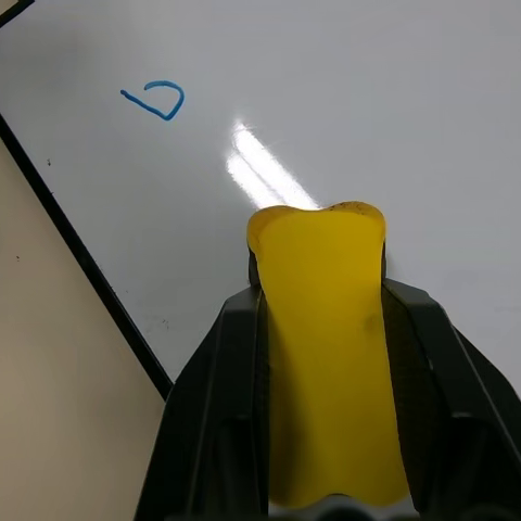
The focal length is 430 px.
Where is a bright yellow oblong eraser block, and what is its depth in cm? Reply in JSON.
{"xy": [332, 417], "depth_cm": 8.5}
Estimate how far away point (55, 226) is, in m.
0.14
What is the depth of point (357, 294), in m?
0.09
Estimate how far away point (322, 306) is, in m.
0.09
